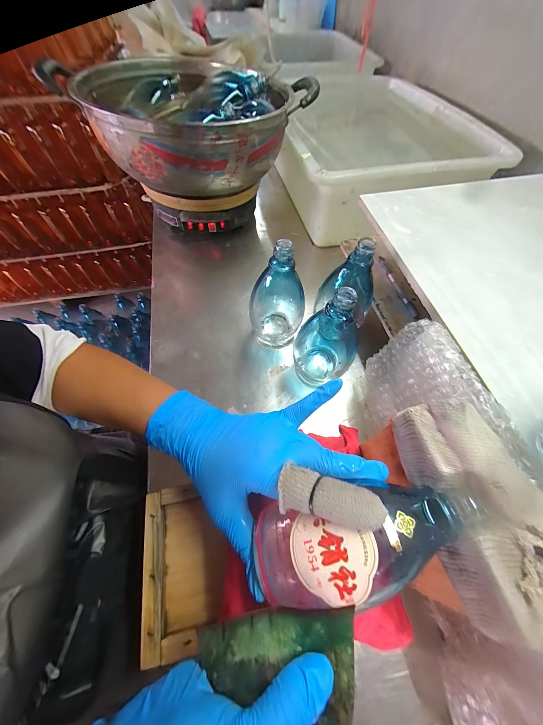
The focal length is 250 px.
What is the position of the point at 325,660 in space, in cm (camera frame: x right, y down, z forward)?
(2.9, 15.9, 13.4)

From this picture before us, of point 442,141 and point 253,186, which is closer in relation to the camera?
point 253,186

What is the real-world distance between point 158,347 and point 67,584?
0.26 m

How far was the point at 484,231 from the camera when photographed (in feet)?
1.00

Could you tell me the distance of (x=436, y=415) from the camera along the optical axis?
0.18m

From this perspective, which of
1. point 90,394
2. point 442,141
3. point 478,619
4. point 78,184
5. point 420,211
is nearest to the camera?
point 478,619

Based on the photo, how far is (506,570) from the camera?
5.40 inches

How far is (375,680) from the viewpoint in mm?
208

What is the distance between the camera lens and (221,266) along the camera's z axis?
0.49 meters

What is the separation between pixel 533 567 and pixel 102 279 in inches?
58.00

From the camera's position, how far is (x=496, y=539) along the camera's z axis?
145 millimetres

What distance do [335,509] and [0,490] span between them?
0.21 meters

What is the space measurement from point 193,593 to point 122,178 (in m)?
1.15

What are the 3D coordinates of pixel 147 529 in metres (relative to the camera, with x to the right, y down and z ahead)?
(-0.113, 0.153, 0.229)

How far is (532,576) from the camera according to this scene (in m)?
0.13

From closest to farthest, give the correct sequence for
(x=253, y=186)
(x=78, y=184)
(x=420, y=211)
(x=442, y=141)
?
1. (x=420, y=211)
2. (x=253, y=186)
3. (x=442, y=141)
4. (x=78, y=184)

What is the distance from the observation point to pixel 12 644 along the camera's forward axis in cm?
14.3

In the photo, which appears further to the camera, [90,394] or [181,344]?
[181,344]

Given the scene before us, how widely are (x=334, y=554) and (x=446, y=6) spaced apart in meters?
1.08

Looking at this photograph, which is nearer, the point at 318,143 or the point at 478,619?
the point at 478,619

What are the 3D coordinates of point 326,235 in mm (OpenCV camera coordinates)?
(110, -256, 506)

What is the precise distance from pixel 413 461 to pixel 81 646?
32.5 cm

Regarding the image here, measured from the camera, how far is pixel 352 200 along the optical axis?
438 millimetres
